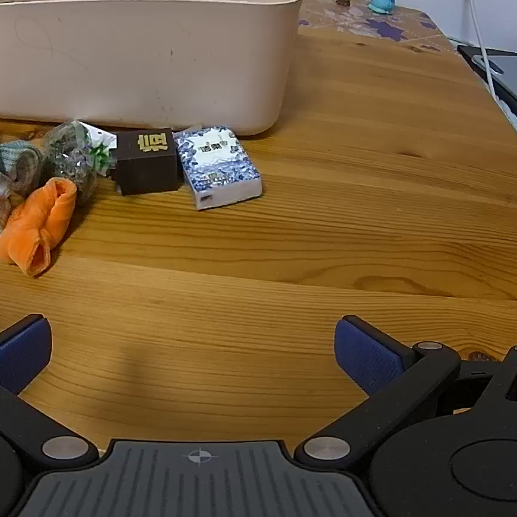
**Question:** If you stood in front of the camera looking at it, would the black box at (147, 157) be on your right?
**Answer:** yes

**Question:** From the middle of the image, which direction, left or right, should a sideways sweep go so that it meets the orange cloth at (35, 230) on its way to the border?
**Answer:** left

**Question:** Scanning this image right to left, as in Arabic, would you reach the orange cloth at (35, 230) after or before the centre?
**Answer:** after

